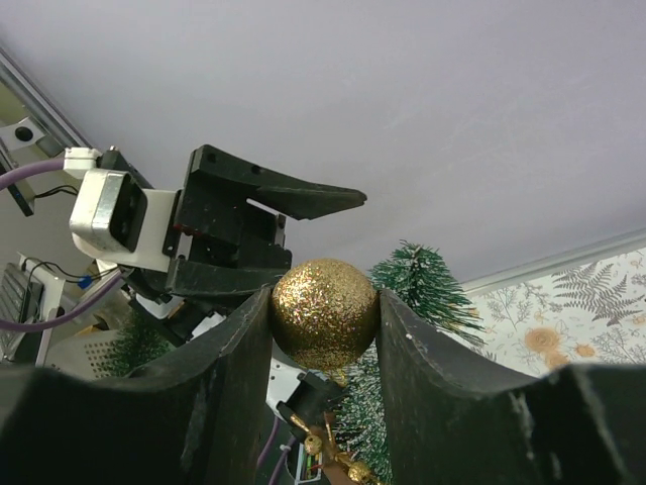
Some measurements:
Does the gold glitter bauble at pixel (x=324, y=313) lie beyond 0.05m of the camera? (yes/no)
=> Yes
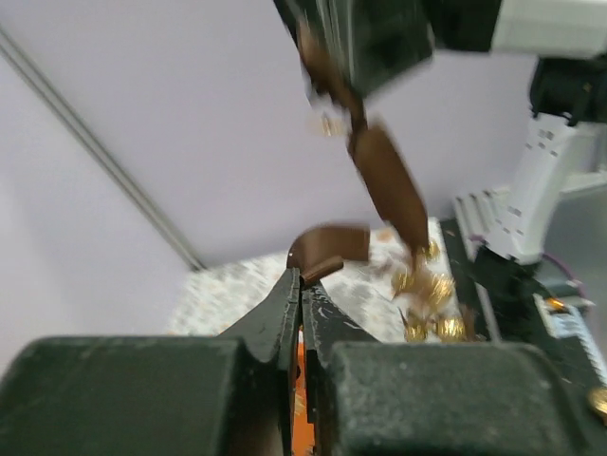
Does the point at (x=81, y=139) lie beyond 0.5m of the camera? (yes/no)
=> Yes
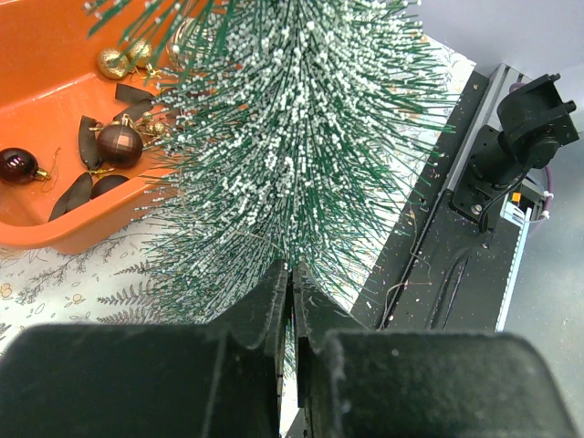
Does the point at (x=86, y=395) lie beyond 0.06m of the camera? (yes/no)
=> No
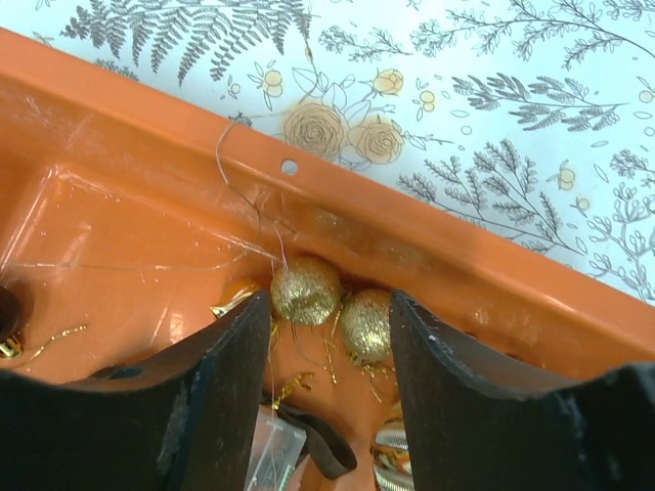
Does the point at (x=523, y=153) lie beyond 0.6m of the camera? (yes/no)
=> No
